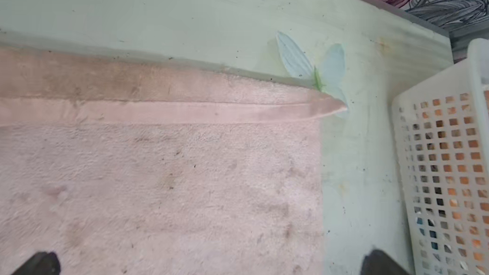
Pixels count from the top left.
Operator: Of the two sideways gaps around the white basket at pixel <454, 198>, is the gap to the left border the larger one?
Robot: Yes.
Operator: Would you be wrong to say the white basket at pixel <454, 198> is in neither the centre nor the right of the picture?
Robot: Yes.
